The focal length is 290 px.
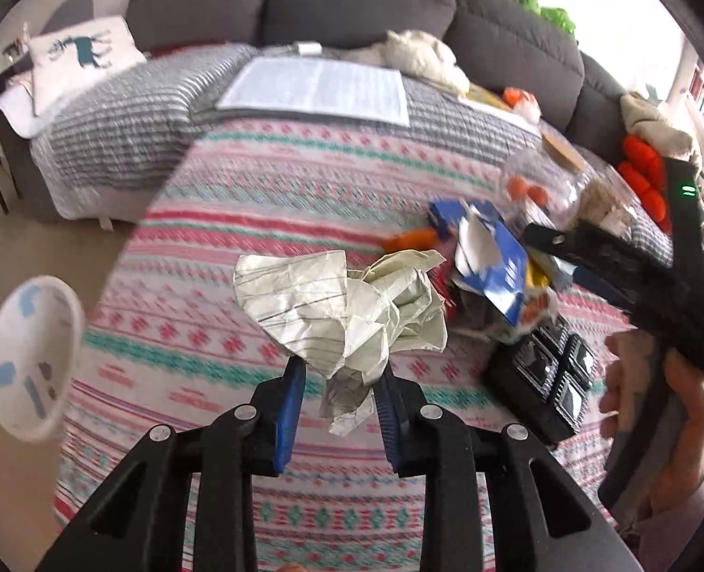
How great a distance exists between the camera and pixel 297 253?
0.834ft

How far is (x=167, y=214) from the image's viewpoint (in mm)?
253

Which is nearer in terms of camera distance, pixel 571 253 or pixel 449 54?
pixel 571 253

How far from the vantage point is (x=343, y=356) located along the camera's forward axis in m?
0.092

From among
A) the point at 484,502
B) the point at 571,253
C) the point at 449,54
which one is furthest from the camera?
the point at 449,54

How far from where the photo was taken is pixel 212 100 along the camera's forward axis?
0.363m

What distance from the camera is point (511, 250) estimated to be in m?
0.232

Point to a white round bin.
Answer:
(32, 357)

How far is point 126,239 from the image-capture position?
567mm

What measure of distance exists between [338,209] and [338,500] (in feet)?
0.871

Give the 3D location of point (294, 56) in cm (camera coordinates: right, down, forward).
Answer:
(-13.4, -56.7, 53.1)

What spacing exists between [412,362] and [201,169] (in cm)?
32.1

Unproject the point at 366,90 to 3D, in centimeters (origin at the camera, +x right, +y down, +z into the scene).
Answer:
(2.8, -32.5, 39.8)

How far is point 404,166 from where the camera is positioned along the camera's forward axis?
0.367 metres

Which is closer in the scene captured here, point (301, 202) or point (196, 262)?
point (196, 262)

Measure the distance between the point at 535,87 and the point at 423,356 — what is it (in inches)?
40.88

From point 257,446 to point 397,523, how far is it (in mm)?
152

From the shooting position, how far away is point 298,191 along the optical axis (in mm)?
301
